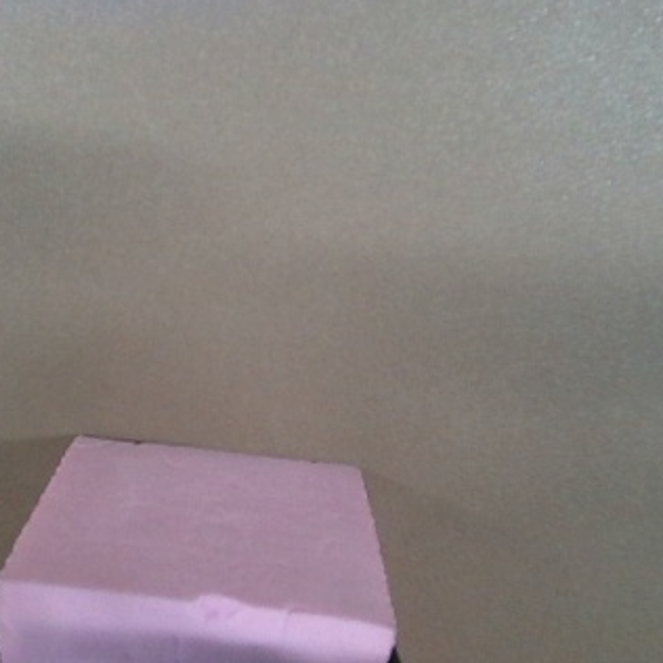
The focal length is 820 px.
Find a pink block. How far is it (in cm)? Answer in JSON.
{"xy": [196, 622], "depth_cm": 13.0}
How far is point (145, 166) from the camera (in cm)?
15.9
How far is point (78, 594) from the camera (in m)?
0.13
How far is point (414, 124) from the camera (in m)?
0.15
